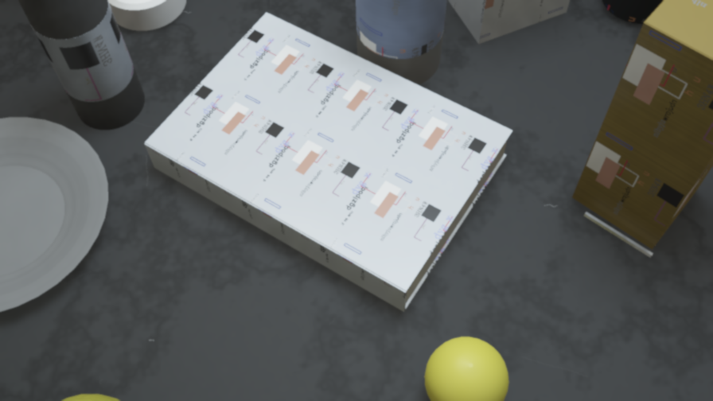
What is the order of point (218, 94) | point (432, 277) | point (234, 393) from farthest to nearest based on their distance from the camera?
1. point (218, 94)
2. point (432, 277)
3. point (234, 393)

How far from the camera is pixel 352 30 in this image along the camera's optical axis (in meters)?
0.751

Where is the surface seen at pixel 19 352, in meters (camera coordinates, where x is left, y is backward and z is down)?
(0.249, -0.594, 0.113)

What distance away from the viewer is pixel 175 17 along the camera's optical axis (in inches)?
29.78

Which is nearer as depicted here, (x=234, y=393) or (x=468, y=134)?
(x=234, y=393)

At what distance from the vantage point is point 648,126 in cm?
53.6

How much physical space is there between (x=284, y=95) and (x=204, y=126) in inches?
2.81

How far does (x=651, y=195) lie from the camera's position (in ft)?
1.912

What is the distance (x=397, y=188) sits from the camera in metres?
0.619

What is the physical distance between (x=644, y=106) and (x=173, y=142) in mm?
356

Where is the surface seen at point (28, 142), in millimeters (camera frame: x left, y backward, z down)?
(277, -677, -49)

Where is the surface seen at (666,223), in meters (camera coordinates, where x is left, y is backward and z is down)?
(-0.229, -0.594, 0.017)

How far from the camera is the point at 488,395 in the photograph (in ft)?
1.714

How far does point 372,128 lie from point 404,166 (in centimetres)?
4.5

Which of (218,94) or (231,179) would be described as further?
(218,94)

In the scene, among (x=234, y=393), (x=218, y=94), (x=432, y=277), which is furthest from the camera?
(x=218, y=94)

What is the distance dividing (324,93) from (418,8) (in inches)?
4.12

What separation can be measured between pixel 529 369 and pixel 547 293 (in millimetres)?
63

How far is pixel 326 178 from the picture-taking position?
2.049 feet

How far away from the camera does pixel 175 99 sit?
0.713 m

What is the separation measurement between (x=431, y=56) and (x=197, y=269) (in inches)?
10.56

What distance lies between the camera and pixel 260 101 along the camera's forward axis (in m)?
0.665
